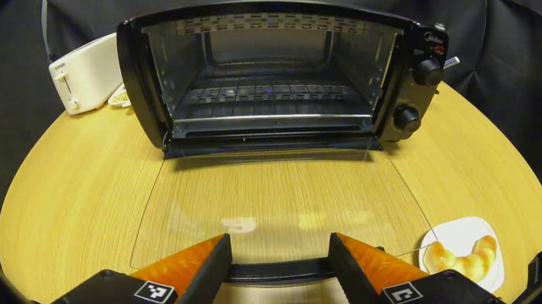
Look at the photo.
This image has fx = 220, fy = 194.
**Question:** Next: the surface at (318, 275) or the surface at (443, 205), which is closer to the camera?
A: the surface at (318, 275) B: the surface at (443, 205)
**Answer:** A

**Question:** Work out how far the surface at (318, 275) is from the surface at (241, 194).
A: 1.7 in B: 4.1 in C: 2.6 in D: 1.1 in
**Answer:** B

**Question:** From this vantage point, how far off is the surface at (239, 185)?
A: 38.3 in B: 13.4 in C: 7.9 in D: 22.6 in
**Answer:** C

**Question:** distance from camera to the surface at (139, 40)?
A: 5.3 in B: 8.2 in
**Answer:** A

**Question:** Tell me how far into the scene the surface at (241, 194) sits, measured from the camera.
A: 4.2 in B: 7.6 in
**Answer:** B

**Question:** Would you say the surface at (422, 250) or the surface at (260, 178) is farther from the camera?
A: the surface at (260, 178) B: the surface at (422, 250)
**Answer:** A

**Question:** Estimate how far the surface at (443, 205) lies from the surface at (422, 250) in the physical scene.
A: 5.9 in B: 8.8 in C: 2.6 in D: 3.9 in
**Answer:** C

